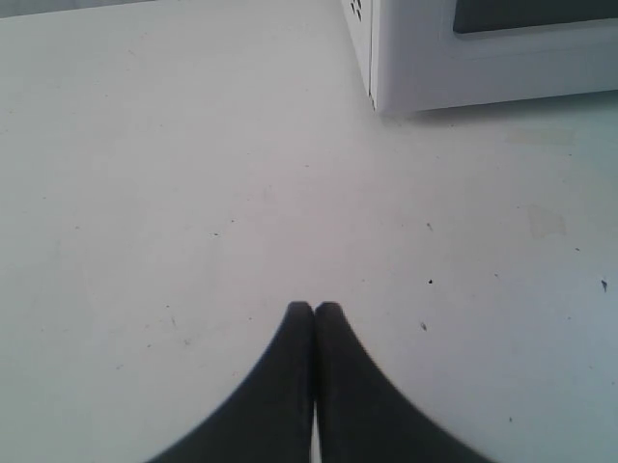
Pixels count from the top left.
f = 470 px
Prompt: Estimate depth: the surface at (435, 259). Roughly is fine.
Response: Maybe 0.31m.

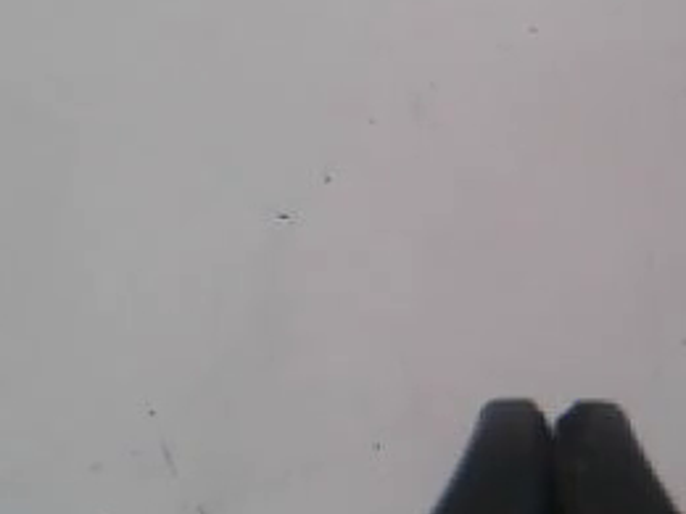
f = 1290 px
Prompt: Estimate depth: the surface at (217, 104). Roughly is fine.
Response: Maybe 0.39m.

